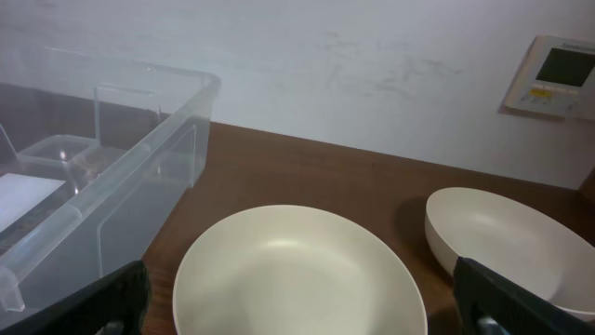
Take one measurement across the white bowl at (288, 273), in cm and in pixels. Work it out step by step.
Actual size ~ 19.8 cm
Edge pixels: (178, 270), (406, 270)
Size in pixels = 406 - 178 = 228 px
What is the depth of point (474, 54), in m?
0.523
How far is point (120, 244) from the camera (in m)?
0.245
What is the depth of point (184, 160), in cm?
36.0
